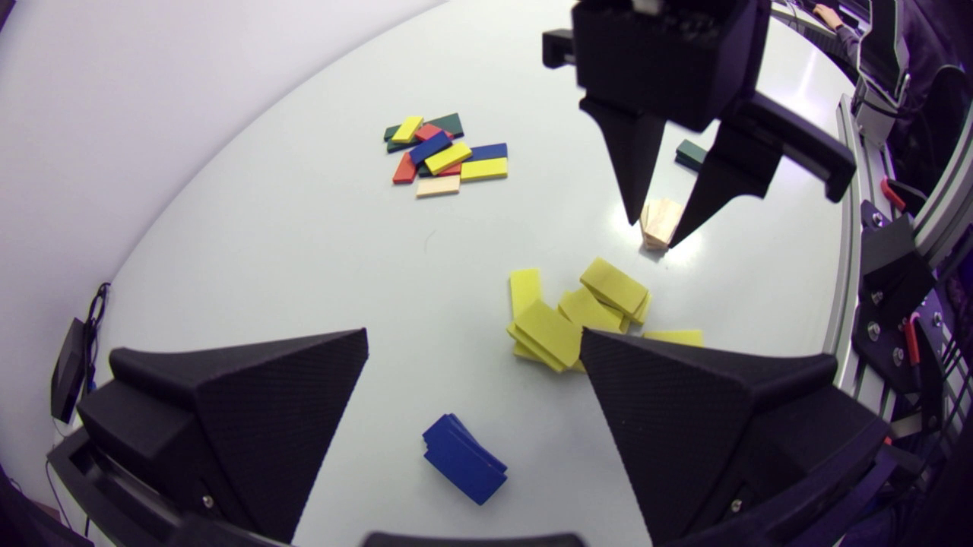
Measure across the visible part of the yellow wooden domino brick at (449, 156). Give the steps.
True size ~ 4.2 cm
Edges: (429, 168), (468, 146)
Size in pixels = sqrt((468 - 429)**2 + (168 - 146)**2) = 45 px
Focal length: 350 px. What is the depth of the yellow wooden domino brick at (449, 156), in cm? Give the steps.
Distance = focal length * true size / size in pixels = 350 * 4.2 / 45 = 32.7 cm
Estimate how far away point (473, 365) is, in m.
0.214
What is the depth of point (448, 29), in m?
0.569
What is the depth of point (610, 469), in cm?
15.7
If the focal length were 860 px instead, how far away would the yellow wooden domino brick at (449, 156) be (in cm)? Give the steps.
Distance = focal length * true size / size in pixels = 860 * 4.2 / 45 = 80.3 cm
